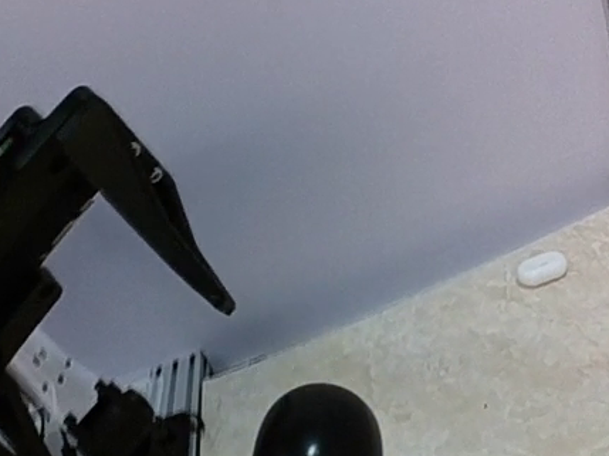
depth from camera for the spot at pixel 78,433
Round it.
In camera coordinates, the spot at pixel 78,433 has a depth of 40cm.
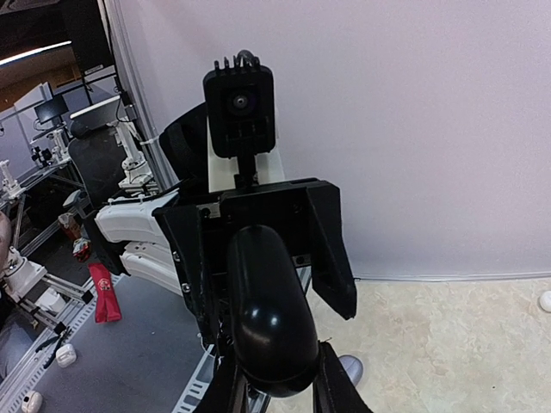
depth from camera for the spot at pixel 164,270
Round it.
In camera coordinates, the spot at pixel 164,270 has a depth of 41cm.
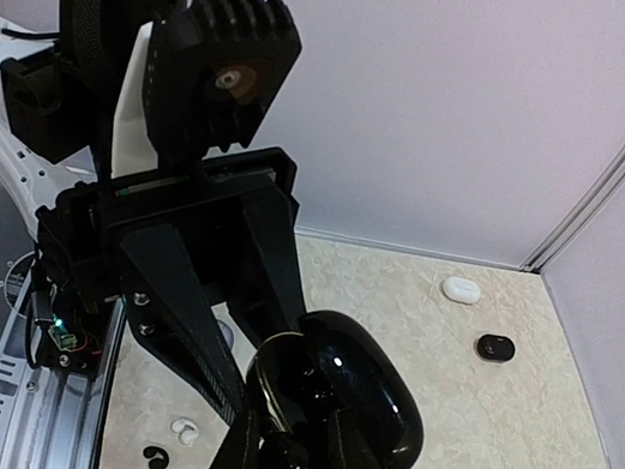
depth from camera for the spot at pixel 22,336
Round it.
In camera coordinates, the spot at pixel 22,336 has a depth of 35cm.
